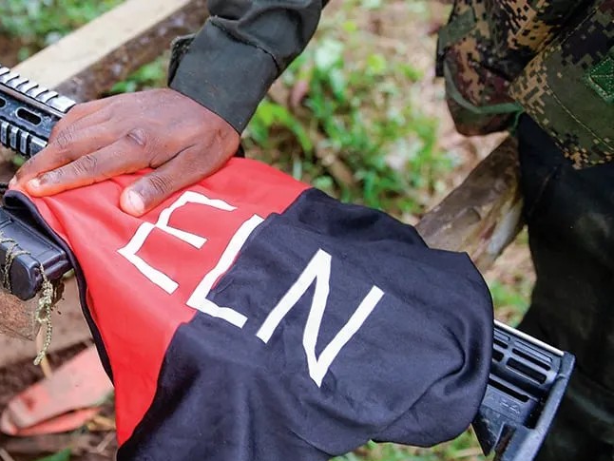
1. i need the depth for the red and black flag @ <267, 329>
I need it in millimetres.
The camera is 919 millimetres from the red and black flag @ <267, 329>.
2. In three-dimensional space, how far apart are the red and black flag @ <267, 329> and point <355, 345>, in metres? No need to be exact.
About 0.07 metres, straight-line.
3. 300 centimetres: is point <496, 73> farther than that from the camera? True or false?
False.
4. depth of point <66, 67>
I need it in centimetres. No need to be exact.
I'd say 137 centimetres.
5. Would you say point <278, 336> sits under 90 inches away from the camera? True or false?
True.
